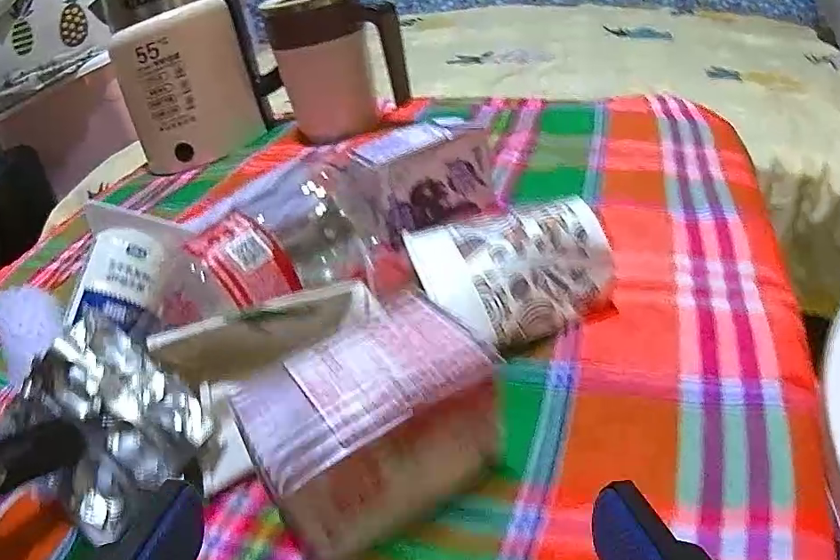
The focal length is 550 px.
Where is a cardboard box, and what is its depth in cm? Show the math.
Position in the image: (374, 422)
Opposite edges: (267, 487), (498, 359)
Size in pixels = sqrt((498 - 267)^2 + (487 - 359)^2) = 264 px
Actual size: about 7.2 cm
Depth = focal length * actual size / size in pixels = 550 * 7.2 / 264 = 15.0 cm
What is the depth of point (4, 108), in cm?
96.0
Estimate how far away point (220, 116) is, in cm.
47.4
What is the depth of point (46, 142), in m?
1.043
